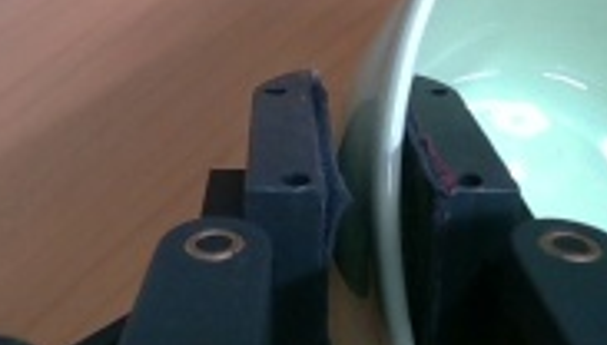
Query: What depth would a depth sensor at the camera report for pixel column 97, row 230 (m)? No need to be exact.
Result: That's 0.13 m.
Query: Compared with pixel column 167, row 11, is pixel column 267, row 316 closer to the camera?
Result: Yes
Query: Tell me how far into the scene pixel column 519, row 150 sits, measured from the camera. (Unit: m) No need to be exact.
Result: The depth is 0.16 m.
